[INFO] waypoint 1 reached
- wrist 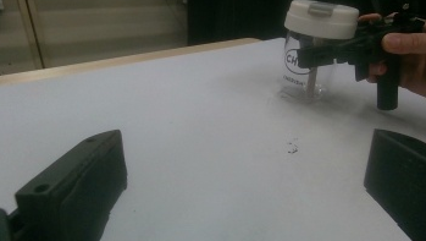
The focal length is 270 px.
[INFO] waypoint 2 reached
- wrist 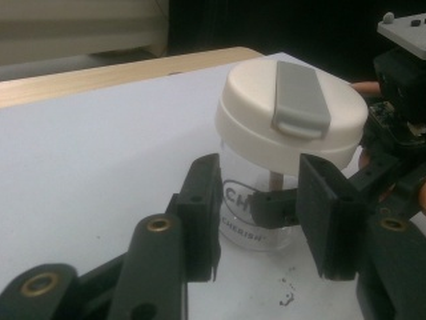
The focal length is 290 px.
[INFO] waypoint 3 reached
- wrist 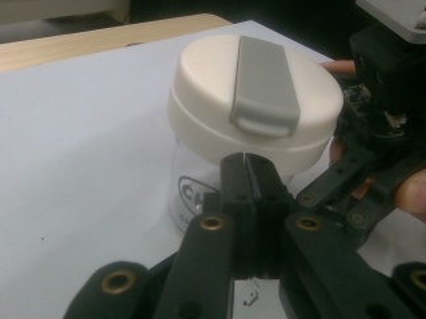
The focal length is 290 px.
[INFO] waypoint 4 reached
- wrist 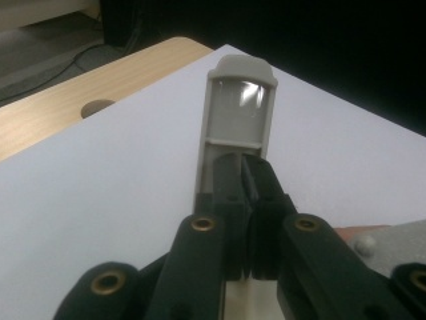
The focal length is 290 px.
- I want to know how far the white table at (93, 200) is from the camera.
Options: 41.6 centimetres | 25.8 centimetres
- 25.8 centimetres
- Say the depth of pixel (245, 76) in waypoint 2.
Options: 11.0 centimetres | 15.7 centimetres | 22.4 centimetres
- 15.7 centimetres
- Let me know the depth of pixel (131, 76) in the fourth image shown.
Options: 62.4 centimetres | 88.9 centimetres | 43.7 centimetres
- 43.7 centimetres
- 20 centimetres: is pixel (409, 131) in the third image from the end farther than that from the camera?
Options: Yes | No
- No
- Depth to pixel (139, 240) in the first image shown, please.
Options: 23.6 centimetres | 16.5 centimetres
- 16.5 centimetres
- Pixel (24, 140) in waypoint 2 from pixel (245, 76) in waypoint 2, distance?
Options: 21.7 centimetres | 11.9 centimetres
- 21.7 centimetres
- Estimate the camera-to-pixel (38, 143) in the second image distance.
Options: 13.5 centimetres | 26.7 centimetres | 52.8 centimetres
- 26.7 centimetres
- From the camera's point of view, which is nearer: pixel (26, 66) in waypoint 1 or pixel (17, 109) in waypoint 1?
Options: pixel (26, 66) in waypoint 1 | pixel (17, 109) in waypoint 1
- pixel (17, 109) in waypoint 1
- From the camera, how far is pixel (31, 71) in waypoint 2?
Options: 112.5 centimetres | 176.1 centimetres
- 176.1 centimetres
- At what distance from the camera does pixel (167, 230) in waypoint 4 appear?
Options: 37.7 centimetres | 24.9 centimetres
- 24.9 centimetres
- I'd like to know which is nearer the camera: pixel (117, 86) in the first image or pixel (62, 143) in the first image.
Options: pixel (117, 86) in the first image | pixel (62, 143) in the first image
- pixel (62, 143) in the first image
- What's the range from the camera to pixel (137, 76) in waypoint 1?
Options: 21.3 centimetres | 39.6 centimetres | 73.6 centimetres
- 39.6 centimetres
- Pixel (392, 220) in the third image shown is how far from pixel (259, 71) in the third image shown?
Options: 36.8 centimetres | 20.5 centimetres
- 20.5 centimetres
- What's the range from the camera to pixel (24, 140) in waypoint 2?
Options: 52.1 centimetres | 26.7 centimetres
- 26.7 centimetres
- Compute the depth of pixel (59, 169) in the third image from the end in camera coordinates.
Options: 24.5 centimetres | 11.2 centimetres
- 24.5 centimetres
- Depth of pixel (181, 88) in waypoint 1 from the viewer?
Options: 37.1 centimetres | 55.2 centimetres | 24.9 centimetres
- 37.1 centimetres
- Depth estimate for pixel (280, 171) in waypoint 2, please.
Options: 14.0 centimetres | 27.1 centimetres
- 14.0 centimetres
